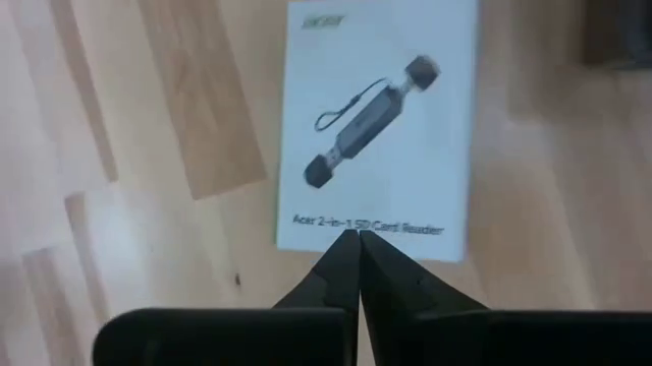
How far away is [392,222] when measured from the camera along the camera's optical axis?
0.519 ft

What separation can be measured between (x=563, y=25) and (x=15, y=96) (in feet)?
0.99

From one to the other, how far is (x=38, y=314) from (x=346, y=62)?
24.1cm

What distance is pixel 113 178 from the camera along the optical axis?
0.19 m

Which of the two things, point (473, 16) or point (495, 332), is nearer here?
point (495, 332)

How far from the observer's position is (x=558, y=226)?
5.66 inches

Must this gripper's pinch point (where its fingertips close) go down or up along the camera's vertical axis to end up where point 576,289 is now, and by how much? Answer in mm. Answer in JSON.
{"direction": "down", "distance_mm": 27}

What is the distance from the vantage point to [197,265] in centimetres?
18.0

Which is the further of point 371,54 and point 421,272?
point 371,54

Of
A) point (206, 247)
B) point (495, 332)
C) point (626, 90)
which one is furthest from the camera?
point (206, 247)

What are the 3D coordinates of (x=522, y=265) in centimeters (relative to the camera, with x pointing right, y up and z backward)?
(8.7, -3.6, -14.7)

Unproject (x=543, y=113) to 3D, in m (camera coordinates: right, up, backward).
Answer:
(0.095, 0.031, -0.144)

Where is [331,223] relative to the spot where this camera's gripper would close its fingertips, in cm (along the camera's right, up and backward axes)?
(-0.8, -0.1, -5.5)

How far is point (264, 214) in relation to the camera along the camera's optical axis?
0.17m

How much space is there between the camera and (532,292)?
0.481 ft

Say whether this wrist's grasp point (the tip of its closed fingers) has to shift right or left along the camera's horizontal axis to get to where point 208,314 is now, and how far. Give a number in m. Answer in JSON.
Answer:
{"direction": "left", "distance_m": 0.023}

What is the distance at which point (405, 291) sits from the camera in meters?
0.07

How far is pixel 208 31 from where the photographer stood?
17.5cm

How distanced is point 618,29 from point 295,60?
139mm

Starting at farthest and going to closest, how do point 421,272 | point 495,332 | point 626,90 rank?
point 626,90 > point 421,272 > point 495,332

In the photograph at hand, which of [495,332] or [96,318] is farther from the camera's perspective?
[96,318]

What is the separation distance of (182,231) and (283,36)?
0.12 metres

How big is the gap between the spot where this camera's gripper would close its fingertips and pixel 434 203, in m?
0.06

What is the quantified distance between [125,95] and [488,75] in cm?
19.1

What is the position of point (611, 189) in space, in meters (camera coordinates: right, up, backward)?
(0.121, -0.002, -0.139)

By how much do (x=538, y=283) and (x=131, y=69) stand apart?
0.23 meters

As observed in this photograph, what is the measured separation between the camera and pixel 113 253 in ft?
0.63
